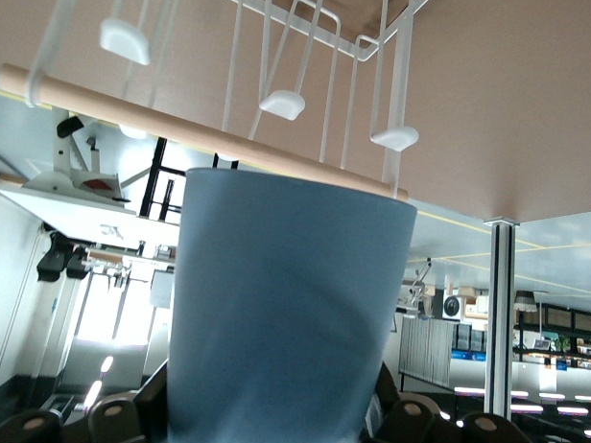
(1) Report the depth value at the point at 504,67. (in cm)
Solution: I'd estimate 36.1 centimeters.
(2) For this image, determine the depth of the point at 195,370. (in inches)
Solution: Its depth is about 3.9 inches.
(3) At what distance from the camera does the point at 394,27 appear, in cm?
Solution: 32.3 centimeters or so.
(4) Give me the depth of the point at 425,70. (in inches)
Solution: That's 15.1 inches.
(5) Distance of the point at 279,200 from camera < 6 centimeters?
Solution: No
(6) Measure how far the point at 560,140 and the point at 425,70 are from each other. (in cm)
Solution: 23.4 centimeters or so.
